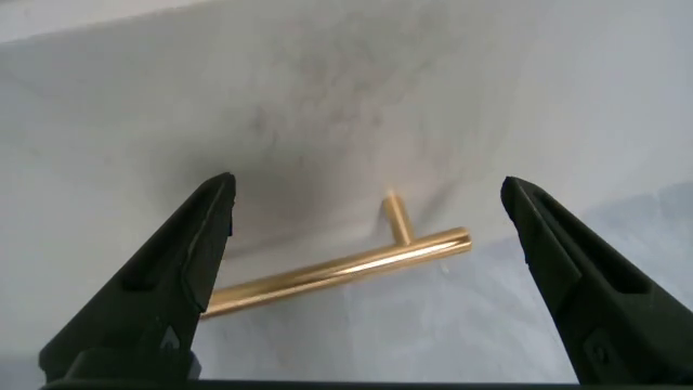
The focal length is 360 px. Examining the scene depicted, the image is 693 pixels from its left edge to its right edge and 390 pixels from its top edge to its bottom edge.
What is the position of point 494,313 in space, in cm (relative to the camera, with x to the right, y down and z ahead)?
(24.6, 19.8, 58.4)

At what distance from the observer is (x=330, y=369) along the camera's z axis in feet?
1.845

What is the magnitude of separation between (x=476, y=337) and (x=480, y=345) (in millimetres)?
12

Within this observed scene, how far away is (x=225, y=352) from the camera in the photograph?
1.923ft

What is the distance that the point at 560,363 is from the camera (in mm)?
540

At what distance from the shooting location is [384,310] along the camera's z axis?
1.961 feet

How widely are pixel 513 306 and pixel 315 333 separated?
1.089 feet

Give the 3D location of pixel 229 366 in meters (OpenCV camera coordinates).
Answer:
(-0.189, 0.283, 0.576)

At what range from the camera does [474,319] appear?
0.582 m

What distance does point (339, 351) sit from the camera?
57.4cm

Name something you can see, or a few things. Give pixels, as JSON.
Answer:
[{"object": "handle", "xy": [337, 265]}]

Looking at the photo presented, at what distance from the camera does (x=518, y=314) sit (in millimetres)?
581

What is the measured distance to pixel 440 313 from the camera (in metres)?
0.589

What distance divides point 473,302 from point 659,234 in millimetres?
364

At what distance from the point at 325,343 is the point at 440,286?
8.49 inches
